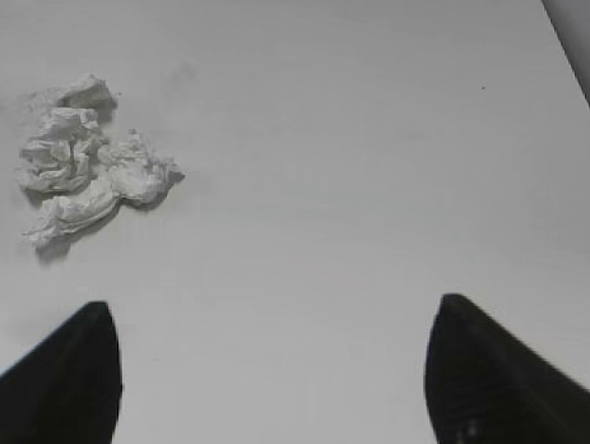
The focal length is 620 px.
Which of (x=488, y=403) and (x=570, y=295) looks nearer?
(x=488, y=403)

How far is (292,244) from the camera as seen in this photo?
0.40 metres

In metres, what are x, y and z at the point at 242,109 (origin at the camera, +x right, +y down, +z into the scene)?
(-0.040, -0.087, 0.482)

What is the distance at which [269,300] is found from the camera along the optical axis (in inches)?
14.61

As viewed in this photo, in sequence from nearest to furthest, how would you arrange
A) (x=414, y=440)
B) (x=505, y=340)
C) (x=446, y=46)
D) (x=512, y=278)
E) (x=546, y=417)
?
(x=546, y=417) → (x=505, y=340) → (x=414, y=440) → (x=512, y=278) → (x=446, y=46)

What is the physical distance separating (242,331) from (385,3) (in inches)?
15.44

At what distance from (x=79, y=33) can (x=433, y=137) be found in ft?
1.02

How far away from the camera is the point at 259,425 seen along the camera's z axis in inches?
12.70

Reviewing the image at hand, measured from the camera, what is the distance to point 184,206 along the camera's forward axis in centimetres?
41.4

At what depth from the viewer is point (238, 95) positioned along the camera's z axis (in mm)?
494

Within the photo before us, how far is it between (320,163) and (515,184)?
0.461 feet

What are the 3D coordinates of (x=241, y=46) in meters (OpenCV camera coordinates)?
(-0.046, -0.152, 0.540)

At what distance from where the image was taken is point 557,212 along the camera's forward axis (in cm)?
43.8

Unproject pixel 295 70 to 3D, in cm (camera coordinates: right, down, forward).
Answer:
(0.0, -12.7, 52.4)

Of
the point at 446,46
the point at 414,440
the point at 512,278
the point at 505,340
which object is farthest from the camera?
the point at 446,46

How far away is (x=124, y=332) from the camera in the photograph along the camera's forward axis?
351mm

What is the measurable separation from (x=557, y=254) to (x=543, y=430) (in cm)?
36.3

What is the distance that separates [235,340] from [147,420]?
0.207 ft

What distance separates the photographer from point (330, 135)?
472 mm

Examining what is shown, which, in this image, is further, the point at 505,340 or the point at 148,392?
the point at 148,392

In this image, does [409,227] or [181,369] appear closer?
[181,369]

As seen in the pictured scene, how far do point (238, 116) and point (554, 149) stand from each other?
0.24m

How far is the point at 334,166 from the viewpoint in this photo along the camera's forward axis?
17.71 inches
